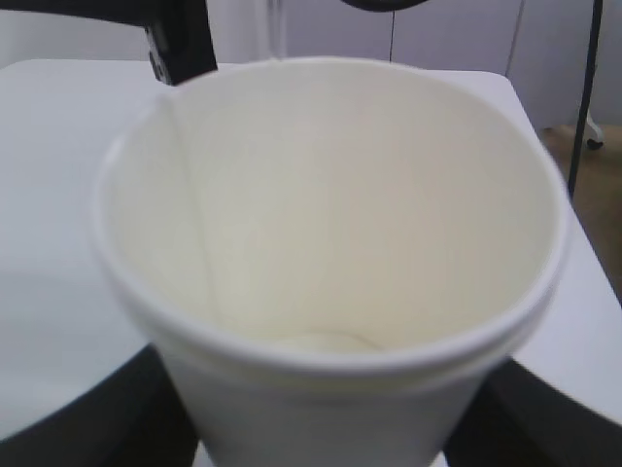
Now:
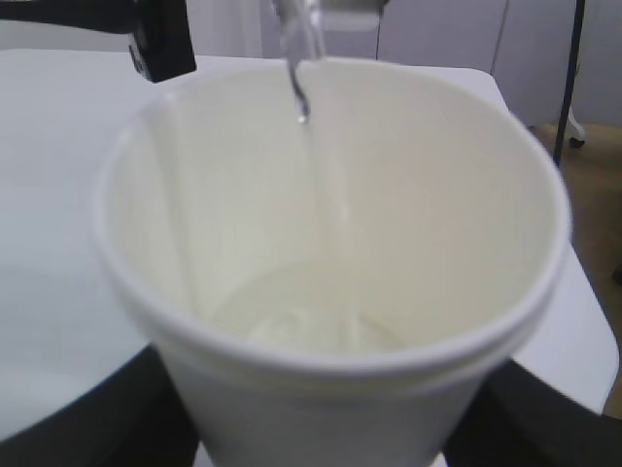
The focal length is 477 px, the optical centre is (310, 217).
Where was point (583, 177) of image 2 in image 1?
[601, 179]
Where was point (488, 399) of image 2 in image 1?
on the gripper
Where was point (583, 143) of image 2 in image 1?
[602, 145]
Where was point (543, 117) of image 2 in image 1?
[559, 118]
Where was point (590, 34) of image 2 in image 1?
[607, 34]
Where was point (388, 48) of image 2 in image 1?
[402, 50]
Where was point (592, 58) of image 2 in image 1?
[610, 59]
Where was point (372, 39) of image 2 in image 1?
[387, 41]
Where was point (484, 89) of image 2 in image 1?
[499, 89]
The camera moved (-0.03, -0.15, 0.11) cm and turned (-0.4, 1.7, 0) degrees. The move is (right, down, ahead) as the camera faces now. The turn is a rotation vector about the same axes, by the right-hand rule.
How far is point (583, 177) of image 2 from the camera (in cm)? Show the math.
In image 1: (601, 179)
Lens distortion: small
Corrected for the turn = (601, 179) rotated by (0.4, -1.7, 0) degrees = (582, 176)
Disparity in x = 582 - 583 = -1 px, too small to triangulate
Depth by eye ≈ 143.3 cm
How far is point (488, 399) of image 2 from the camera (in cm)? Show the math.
In image 1: it moves with the camera, so can't triangulate
Depth by eye ≈ 7.3 cm
